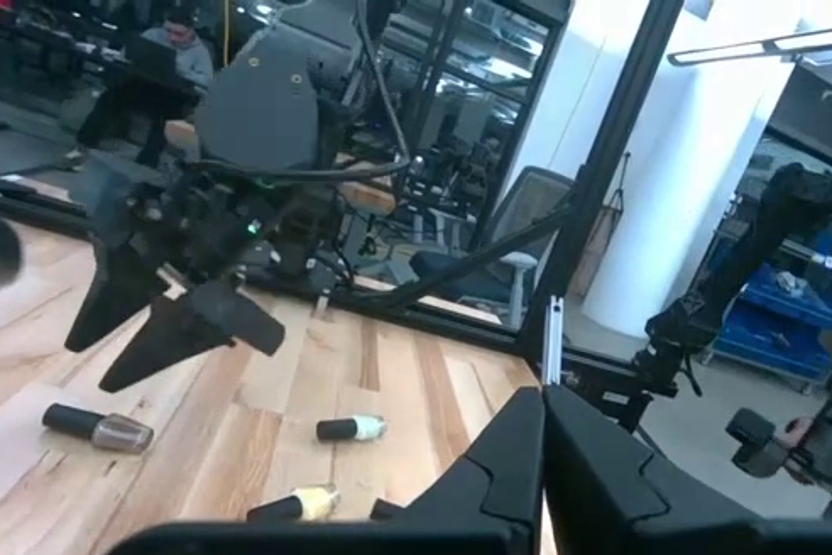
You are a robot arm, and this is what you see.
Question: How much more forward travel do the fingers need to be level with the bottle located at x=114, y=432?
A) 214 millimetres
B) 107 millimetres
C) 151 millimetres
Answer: A)

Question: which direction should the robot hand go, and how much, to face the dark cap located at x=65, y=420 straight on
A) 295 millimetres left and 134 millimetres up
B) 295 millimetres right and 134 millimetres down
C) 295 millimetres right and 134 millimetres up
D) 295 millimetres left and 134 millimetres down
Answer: D)

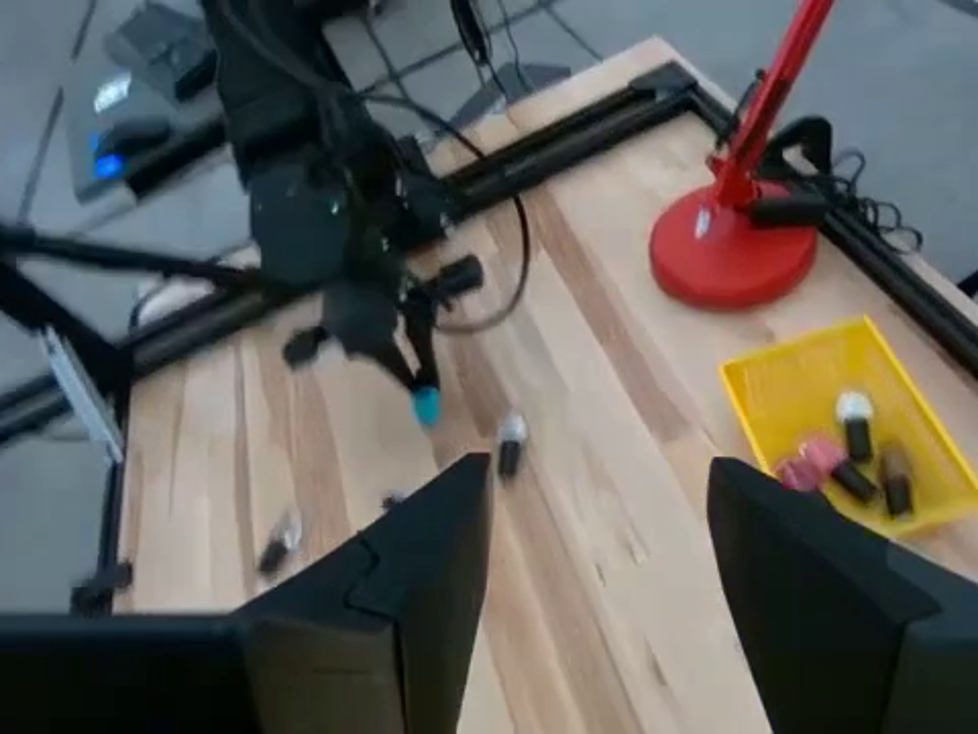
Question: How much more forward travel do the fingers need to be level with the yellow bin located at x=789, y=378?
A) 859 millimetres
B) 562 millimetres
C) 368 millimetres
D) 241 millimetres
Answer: C)

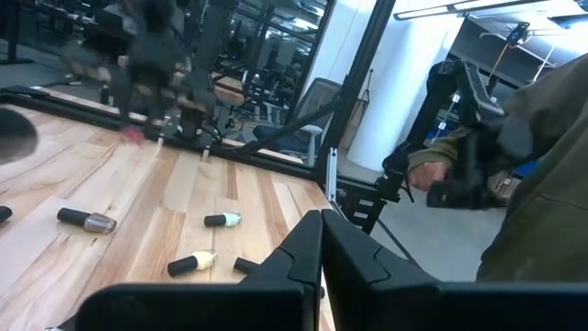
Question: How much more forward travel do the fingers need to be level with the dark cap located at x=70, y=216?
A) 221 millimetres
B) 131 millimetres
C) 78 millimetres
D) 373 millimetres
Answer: A)

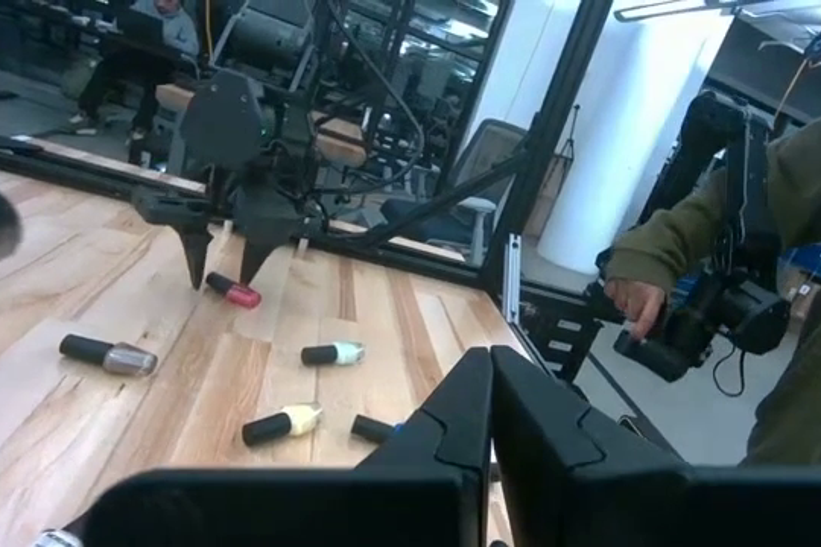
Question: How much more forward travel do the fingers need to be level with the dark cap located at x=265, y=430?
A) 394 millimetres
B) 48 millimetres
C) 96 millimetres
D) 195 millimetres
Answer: D)

